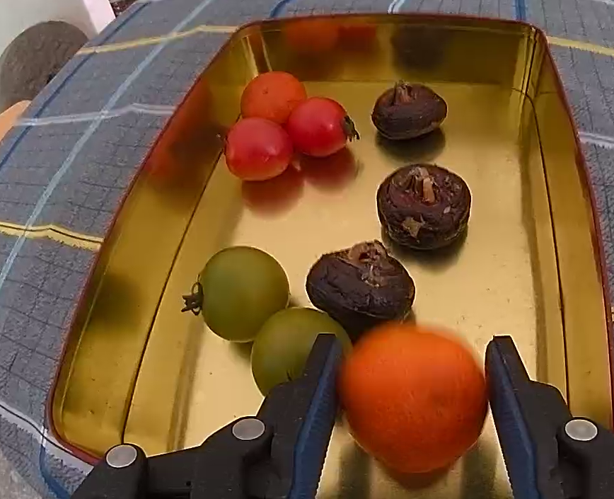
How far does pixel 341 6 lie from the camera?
0.323m

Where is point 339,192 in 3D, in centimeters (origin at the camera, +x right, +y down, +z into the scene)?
(1.6, -2.7, 21.0)

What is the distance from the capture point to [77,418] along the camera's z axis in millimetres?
136

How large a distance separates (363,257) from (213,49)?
0.257 metres

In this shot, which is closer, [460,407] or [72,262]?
[460,407]

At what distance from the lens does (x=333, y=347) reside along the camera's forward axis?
0.364ft

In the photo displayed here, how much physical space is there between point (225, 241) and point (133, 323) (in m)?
0.060

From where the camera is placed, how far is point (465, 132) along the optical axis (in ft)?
0.706

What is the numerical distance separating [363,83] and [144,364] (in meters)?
0.198

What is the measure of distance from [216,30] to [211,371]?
0.966 feet

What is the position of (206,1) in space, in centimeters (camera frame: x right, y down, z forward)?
(-11.8, -25.2, 39.5)

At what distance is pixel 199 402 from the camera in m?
0.167

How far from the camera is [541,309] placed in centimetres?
15.5

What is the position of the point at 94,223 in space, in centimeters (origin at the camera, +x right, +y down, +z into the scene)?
(-12.9, -1.4, 24.0)

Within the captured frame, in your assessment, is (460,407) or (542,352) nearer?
(460,407)

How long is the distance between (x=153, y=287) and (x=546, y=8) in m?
0.353

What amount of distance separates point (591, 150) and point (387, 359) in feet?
0.599

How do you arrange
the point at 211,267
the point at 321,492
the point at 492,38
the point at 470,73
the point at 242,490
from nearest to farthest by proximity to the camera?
the point at 242,490 → the point at 321,492 → the point at 211,267 → the point at 492,38 → the point at 470,73

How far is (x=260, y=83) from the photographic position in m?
0.222

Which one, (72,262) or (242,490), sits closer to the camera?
(242,490)

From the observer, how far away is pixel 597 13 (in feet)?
0.888

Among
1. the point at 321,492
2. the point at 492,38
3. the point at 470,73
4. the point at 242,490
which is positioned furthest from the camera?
the point at 470,73

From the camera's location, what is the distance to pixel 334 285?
14.7cm
